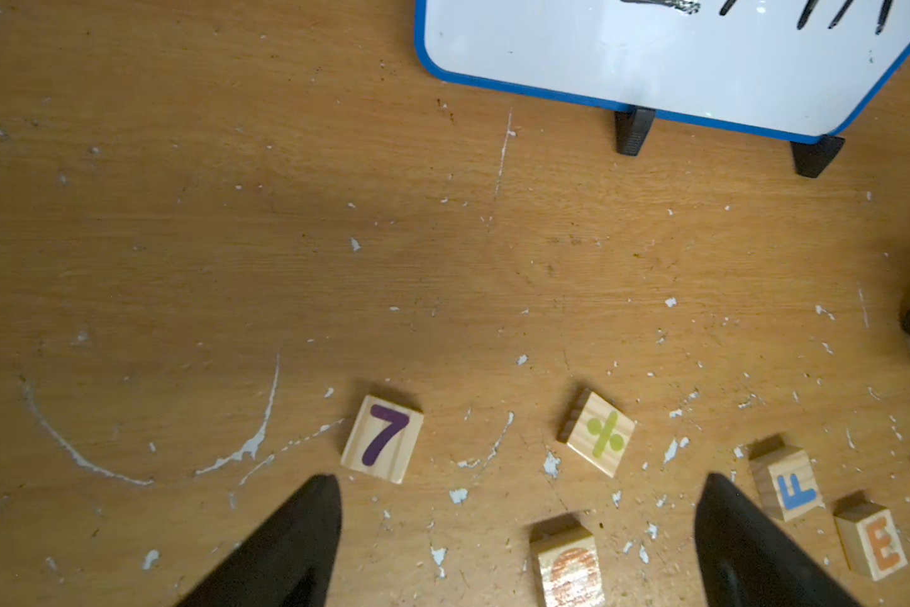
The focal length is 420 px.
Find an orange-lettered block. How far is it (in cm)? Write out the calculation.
Position in the image: (869, 536)
Edge pixels: (845, 550), (897, 532)
Size in the image = √((897 - 845)² + (550 - 532)²) = 55 px
Actual size ≈ 3.4 cm
Distance = focal length · actual size / size in the image = 420 · 3.4 / 55 = 26.0 cm
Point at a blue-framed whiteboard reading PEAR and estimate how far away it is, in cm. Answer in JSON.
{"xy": [731, 1], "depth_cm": 23.2}
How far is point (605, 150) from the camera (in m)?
0.281
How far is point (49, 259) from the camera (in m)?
0.189
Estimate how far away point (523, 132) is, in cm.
26.8
